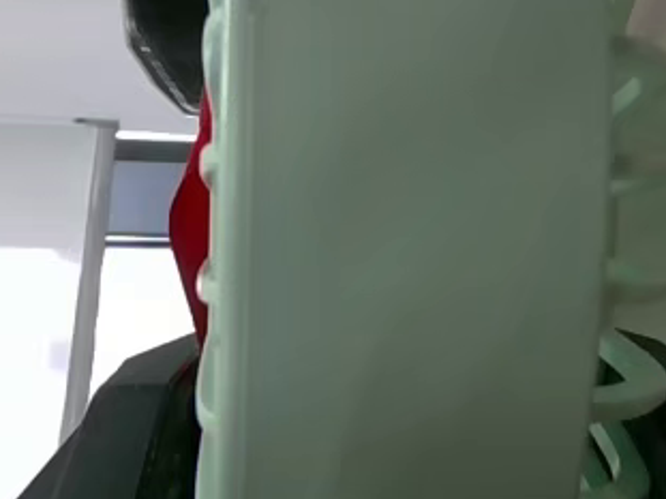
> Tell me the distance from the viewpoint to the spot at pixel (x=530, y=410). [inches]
2.3 inches.
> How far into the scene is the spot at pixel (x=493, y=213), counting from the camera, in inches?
2.3 inches.
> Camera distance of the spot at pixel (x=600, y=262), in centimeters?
5.8 centimeters.
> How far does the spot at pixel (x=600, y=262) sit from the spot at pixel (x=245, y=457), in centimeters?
2.8 centimeters.
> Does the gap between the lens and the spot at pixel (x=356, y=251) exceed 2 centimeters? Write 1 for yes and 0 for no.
1
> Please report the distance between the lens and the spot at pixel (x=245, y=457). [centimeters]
5.7 centimeters.
